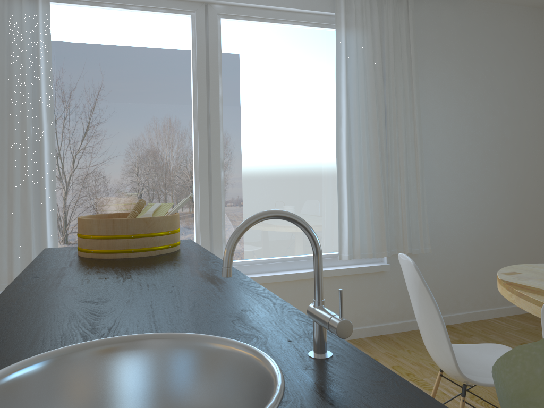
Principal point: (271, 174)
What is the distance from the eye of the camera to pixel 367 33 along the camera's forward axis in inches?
140

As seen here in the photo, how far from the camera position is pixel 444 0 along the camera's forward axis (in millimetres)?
3891

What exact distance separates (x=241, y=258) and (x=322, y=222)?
2.22 ft

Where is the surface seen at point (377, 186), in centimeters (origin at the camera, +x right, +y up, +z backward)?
(79, -9, -352)

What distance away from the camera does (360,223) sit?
136 inches

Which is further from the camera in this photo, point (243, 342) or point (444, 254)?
point (444, 254)

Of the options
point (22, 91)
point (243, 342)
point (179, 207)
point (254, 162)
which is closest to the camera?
point (243, 342)

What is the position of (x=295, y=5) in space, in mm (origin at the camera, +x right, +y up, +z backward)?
(169, 1237, -3447)

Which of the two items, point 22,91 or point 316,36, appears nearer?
point 22,91

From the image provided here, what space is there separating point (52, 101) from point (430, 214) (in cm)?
288

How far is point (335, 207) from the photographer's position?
3624 mm

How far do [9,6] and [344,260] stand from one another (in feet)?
8.91

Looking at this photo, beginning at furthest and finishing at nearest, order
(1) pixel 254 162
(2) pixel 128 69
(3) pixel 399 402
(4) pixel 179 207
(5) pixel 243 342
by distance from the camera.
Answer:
(1) pixel 254 162
(2) pixel 128 69
(4) pixel 179 207
(5) pixel 243 342
(3) pixel 399 402

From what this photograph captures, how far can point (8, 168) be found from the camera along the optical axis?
273 cm

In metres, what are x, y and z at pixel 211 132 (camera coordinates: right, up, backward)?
(-0.42, 0.29, -3.28)

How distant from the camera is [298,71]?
140 inches

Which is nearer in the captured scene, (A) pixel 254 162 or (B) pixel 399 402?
(B) pixel 399 402

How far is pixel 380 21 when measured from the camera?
12.0 ft

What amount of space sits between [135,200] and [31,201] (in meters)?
0.63

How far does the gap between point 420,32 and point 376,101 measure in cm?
77

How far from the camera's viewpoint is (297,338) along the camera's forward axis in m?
0.76

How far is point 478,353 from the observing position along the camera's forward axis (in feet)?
6.52

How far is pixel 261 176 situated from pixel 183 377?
2.69 metres
